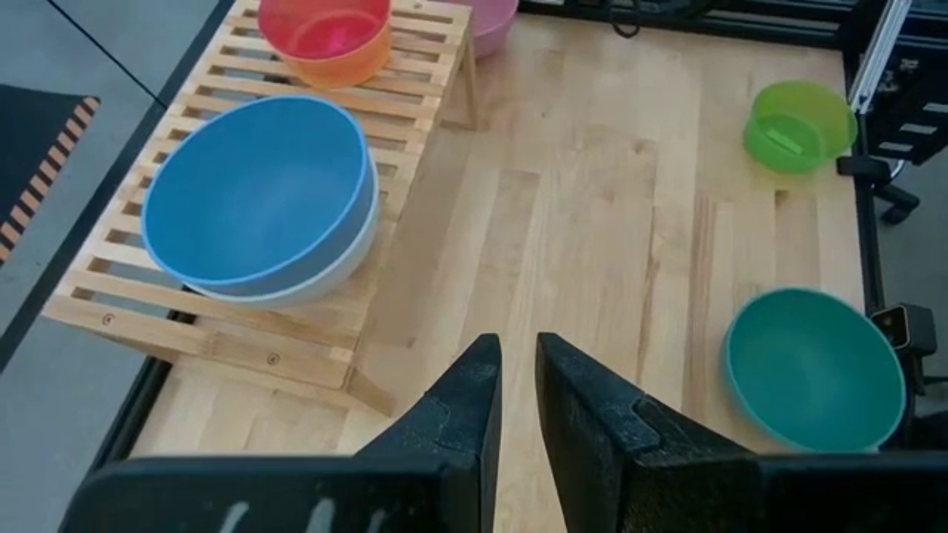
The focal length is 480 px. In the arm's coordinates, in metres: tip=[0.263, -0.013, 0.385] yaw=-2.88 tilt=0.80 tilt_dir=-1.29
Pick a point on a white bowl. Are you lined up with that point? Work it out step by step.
White bowl: pixel (331, 279)
Spot straight below the gripper: (496, 466)
Offset right in the image: about -0.107 m
Offset up in the image: about 0.098 m
Image right, in the arm's axes = (cos(yaw), sin(yaw)) = (cos(-2.88), sin(-2.88)) = (-0.966, -0.259)
Image up, in the arm's axes = (-sin(yaw), cos(yaw)) = (0.259, -0.966)
Move = offset right * image right + offset up * image up = -0.107 * (-0.966, -0.259) + 0.098 * (0.259, -0.966) = (0.129, -0.067) m
Goal = tip + move = (0.263, -0.013) + (0.129, -0.067) = (0.392, -0.080) m
Distance to move = sqrt(0.129^2 + (-0.067)^2) = 0.145 m
Lined up (within 0.02 m)? 0.145 >= 0.02, so no
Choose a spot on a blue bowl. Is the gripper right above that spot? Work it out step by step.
Blue bowl: pixel (258, 202)
Spot straight below the gripper: (496, 466)
Offset right in the image: about -0.179 m
Offset up in the image: about 0.172 m
Image right, in the arm's axes = (cos(yaw), sin(yaw)) = (cos(-2.88), sin(-2.88)) = (-0.966, -0.259)
Image up, in the arm's axes = (-sin(yaw), cos(yaw)) = (0.259, -0.966)
Move = offset right * image right + offset up * image up = -0.179 * (-0.966, -0.259) + 0.172 * (0.259, -0.966) = (0.217, -0.120) m
Goal = tip + move = (0.263, -0.013) + (0.217, -0.120) = (0.480, -0.133) m
Distance to move = sqrt(0.217^2 + (-0.120)^2) = 0.248 m
Lined up (within 0.02 m)? 0.248 >= 0.02, so no
